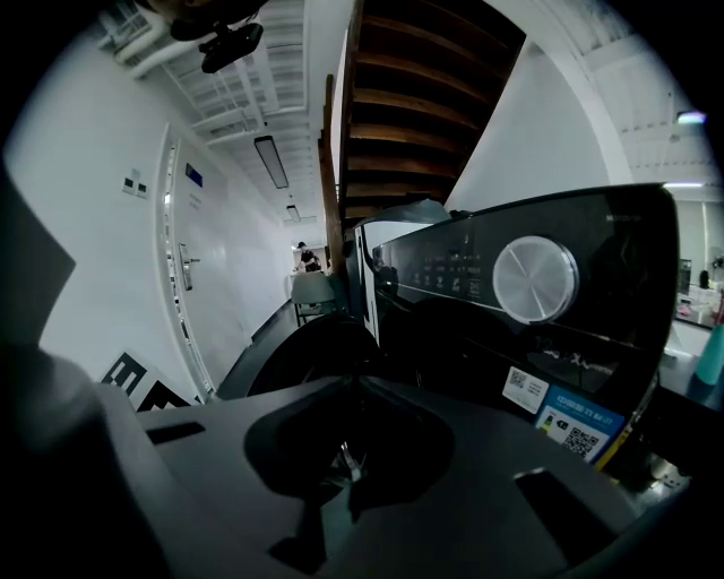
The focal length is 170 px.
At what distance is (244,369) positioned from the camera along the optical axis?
1.368 metres

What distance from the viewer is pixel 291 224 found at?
452.0 cm

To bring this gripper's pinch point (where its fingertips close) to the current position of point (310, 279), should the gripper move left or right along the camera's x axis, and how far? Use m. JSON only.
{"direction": "left", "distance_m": 0.369}

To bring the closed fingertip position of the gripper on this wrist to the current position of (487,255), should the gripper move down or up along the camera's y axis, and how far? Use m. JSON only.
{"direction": "up", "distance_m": 0.088}

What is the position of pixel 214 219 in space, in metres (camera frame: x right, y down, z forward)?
(-1.412, -0.730, 1.314)

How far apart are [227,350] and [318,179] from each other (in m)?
3.156

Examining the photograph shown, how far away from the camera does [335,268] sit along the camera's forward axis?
185.0 centimetres

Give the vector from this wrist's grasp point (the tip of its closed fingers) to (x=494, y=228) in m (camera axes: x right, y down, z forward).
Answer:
(0.126, -0.109, 0.013)

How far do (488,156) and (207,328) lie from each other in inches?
111.43

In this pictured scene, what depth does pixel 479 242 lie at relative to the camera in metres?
0.139

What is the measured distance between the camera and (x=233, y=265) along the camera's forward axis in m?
1.720

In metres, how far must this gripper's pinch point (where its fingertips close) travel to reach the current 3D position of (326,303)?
1.388

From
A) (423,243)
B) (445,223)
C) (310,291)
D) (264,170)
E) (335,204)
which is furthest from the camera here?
(264,170)

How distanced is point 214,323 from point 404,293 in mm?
1619

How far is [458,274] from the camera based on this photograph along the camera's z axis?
0.171 metres

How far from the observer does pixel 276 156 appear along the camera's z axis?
5.199 feet

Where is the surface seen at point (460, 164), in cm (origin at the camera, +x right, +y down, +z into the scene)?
(106.0, -132.3, 133.7)

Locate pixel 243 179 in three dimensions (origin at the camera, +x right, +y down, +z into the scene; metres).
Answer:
(-1.748, -1.766, 2.046)

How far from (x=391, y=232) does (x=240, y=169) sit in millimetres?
2733

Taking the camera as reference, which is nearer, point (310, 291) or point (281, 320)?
point (310, 291)

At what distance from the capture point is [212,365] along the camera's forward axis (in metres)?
1.043

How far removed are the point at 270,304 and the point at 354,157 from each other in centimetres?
270.0

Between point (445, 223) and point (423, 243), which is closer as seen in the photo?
point (445, 223)

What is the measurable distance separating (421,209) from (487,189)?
3.857ft

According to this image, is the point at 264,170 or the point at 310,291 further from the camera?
the point at 264,170

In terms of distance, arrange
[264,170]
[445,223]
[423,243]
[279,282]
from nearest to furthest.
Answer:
[445,223], [423,243], [264,170], [279,282]

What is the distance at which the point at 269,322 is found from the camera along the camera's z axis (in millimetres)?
2691
